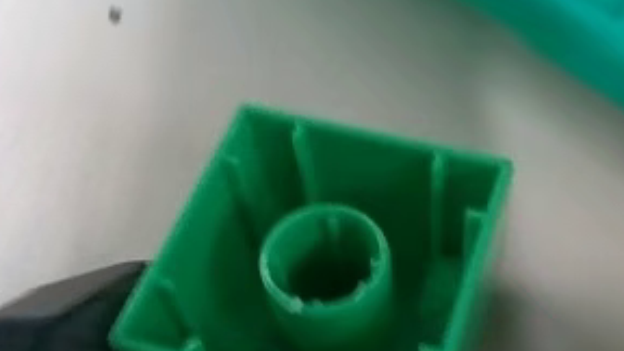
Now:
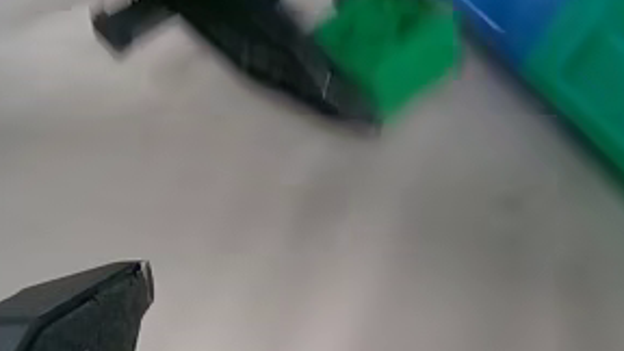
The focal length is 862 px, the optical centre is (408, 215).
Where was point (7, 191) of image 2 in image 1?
out of view
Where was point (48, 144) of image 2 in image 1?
out of view
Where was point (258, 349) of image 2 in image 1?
out of view
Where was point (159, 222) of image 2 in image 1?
out of view
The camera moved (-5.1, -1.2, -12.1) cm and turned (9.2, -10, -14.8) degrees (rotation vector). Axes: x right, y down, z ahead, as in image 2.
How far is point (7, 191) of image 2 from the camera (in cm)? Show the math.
Same point in image 1: out of view, so can't triangulate
Depth by eye ≈ 28.3 cm
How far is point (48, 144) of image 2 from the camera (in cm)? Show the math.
Same point in image 1: out of view, so can't triangulate
Depth by eye ≈ 30.0 cm
